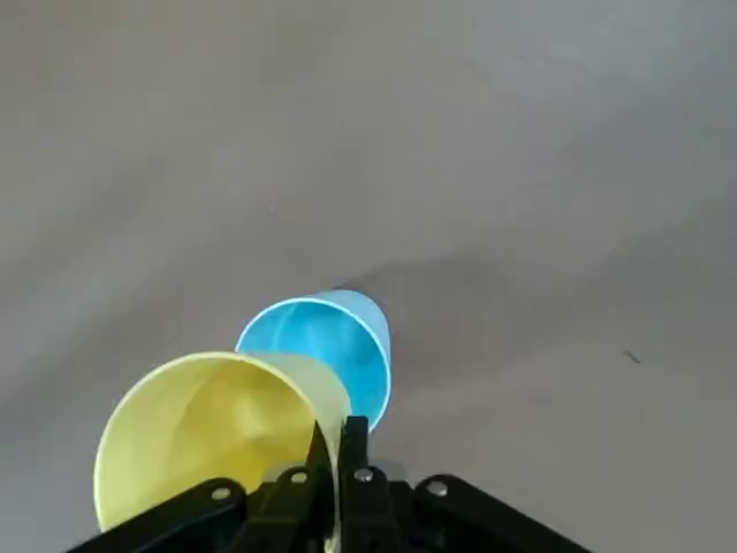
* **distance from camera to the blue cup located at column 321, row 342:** 28.3 centimeters.
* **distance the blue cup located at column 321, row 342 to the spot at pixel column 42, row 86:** 26.0 centimeters.
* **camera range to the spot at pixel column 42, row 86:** 30.3 centimeters.
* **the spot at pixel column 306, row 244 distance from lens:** 28.9 centimeters.
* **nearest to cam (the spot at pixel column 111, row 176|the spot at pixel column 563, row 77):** The spot at pixel column 563, row 77.
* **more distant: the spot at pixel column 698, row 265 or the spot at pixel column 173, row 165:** The spot at pixel column 173, row 165.
